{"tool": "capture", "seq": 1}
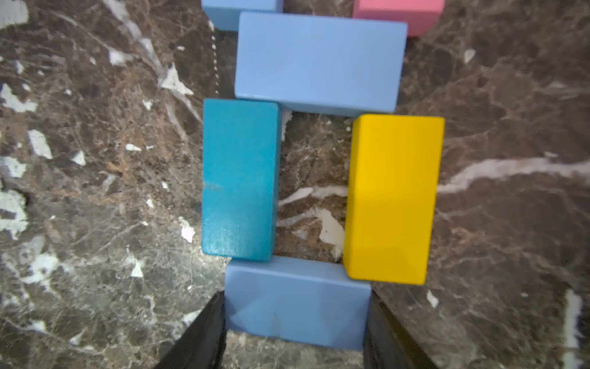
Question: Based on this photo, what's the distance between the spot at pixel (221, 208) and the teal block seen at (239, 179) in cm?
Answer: 1.4 cm

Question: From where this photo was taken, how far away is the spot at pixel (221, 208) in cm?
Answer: 8.5 cm

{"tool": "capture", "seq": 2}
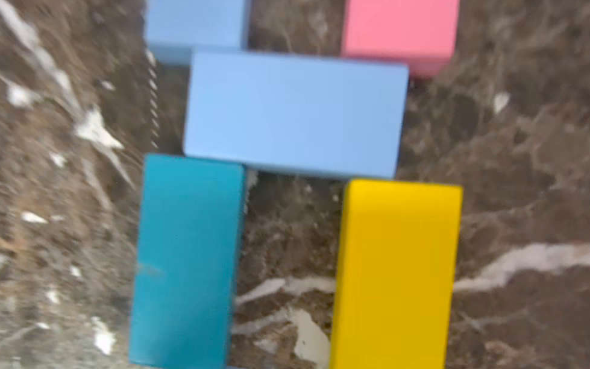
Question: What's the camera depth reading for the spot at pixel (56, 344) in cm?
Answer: 12.6 cm

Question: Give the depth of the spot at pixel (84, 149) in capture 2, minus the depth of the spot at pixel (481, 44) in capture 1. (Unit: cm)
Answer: 4.9 cm

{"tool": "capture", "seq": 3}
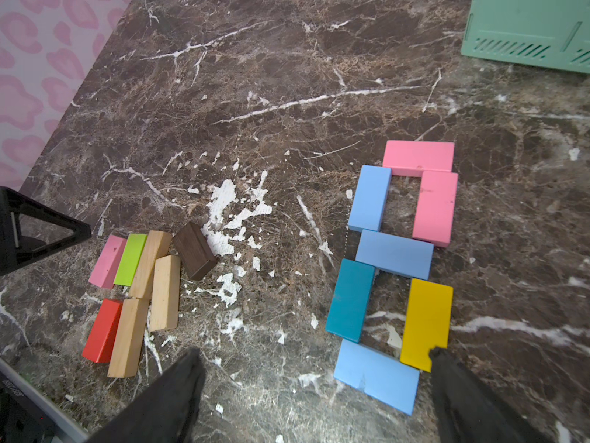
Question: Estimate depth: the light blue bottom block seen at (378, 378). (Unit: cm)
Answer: 18.4 cm

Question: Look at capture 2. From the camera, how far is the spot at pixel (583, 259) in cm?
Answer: 13.3 cm

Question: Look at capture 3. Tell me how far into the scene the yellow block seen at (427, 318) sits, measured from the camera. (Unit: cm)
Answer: 18.3 cm

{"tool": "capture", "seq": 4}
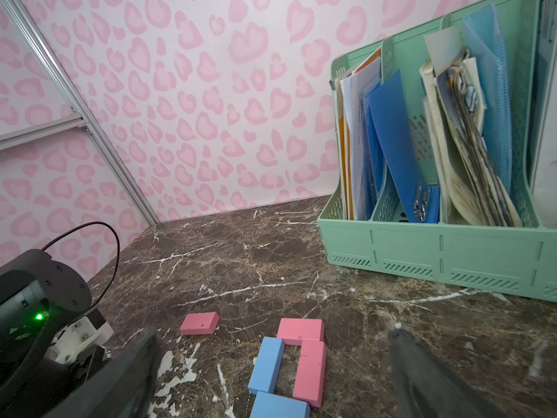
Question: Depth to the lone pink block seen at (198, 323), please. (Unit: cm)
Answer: 38.3 cm

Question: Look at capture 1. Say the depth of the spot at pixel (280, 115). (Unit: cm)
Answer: 8.5 cm

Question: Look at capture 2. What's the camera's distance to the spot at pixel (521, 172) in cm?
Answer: 13.5 cm

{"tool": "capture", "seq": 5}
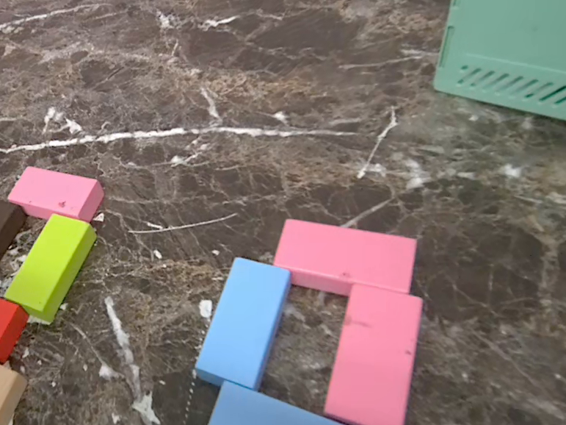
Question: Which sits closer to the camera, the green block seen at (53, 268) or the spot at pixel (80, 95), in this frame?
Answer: the green block seen at (53, 268)

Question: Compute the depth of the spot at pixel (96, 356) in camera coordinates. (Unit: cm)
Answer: 25.0 cm

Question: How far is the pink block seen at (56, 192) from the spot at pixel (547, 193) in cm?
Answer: 26.5 cm

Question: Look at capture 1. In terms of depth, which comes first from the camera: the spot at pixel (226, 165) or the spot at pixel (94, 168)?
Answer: the spot at pixel (226, 165)

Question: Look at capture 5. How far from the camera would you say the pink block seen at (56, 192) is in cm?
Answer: 29.7 cm

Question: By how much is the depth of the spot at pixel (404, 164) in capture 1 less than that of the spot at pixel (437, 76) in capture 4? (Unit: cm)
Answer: 17.3 cm

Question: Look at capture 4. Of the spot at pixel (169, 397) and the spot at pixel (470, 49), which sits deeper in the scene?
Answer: the spot at pixel (169, 397)

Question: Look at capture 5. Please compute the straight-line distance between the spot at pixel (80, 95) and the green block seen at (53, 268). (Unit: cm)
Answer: 16.5 cm

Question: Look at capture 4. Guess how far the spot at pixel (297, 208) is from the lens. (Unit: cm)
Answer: 61.1 cm

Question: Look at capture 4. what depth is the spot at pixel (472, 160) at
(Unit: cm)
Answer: 26.7 cm

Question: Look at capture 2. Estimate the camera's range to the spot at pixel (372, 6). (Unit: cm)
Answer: 12.4 cm

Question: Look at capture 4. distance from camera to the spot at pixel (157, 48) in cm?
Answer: 59.2 cm

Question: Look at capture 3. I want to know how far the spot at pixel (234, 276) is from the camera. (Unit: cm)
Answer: 27.7 cm

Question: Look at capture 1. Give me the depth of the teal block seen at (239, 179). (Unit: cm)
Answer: 8.3 cm

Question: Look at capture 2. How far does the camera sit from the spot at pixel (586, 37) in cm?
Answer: 13.9 cm

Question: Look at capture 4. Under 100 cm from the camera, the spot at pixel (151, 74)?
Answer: yep

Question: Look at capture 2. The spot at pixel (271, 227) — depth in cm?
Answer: 13.3 cm

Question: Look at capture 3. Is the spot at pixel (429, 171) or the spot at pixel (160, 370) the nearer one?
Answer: the spot at pixel (429, 171)

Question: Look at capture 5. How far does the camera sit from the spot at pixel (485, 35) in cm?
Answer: 31.0 cm

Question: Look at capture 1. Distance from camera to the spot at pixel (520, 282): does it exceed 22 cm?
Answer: nope

